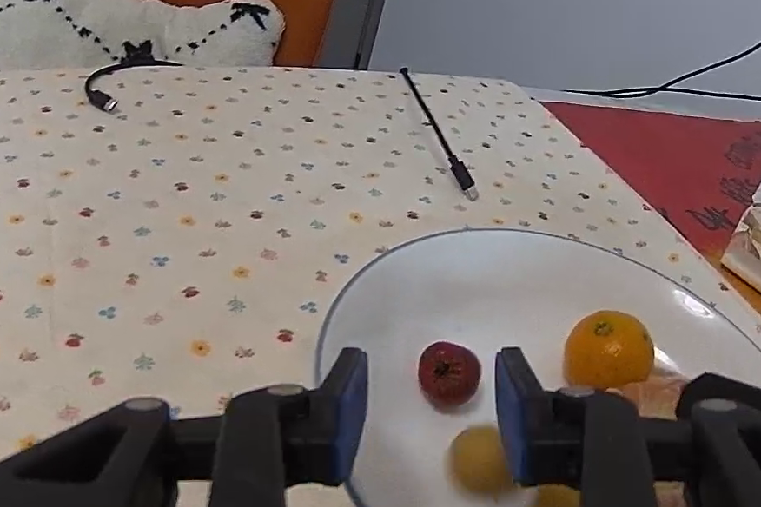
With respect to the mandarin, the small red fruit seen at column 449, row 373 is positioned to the left in the frame.
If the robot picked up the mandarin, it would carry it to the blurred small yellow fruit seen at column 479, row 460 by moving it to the left in the frame.
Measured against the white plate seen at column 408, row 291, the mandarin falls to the right in the image.
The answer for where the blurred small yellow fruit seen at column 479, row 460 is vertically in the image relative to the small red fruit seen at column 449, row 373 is down.
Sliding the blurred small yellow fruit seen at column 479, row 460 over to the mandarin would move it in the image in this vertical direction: up.
